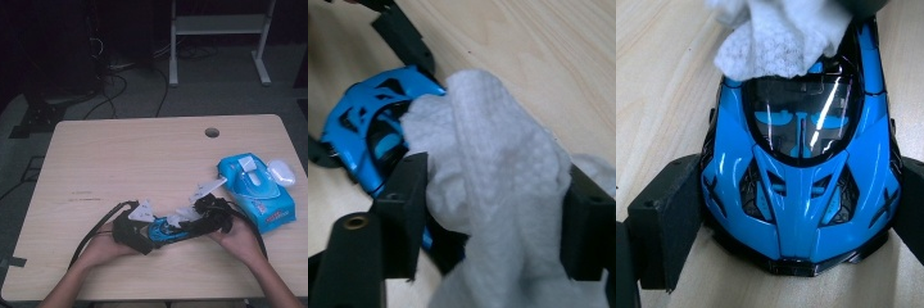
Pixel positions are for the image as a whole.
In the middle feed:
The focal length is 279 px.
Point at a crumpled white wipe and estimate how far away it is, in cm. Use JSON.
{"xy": [492, 168], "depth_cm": 8.0}
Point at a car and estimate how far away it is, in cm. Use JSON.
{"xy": [366, 128], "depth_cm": 13.3}
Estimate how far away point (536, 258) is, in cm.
8.4
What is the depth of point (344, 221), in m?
0.068
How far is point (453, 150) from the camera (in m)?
0.093
